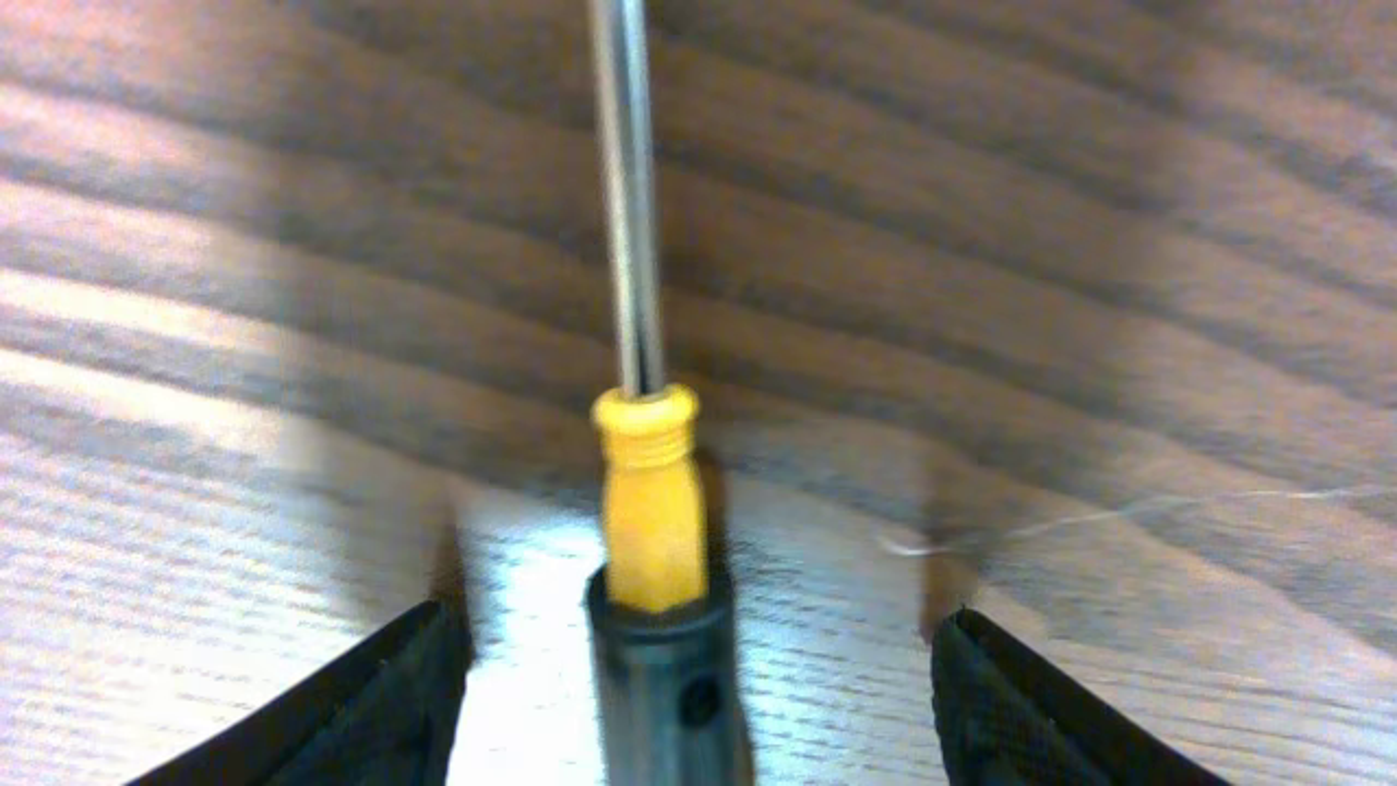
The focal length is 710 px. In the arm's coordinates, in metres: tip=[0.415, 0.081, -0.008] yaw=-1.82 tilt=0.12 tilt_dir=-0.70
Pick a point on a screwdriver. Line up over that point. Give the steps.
Screwdriver: at (658, 590)
Where the gripper would land: (697, 644)
Gap right in the image ≈ -0.005 m
Gap up in the image ≈ 0.016 m
Image right, in the arm's axes = (cos(yaw), sin(yaw)) = (cos(-1.82), sin(-1.82)) = (-0.247, -0.969)
Image up, in the arm's axes = (-sin(yaw), cos(yaw)) = (0.969, -0.247)
Move = gap right * image right + gap up * image up = -0.005 * (-0.247, -0.969) + 0.016 * (0.969, -0.247) = (0.017, 0.001) m
Target = tip + move = (0.415, 0.081) + (0.017, 0.001) = (0.432, 0.082) m
Distance to move = sqrt(0.017^2 + 0.001^2) = 0.017 m
Lined up to begin with (within 0.02 m)? 0.017 < 0.02, so yes
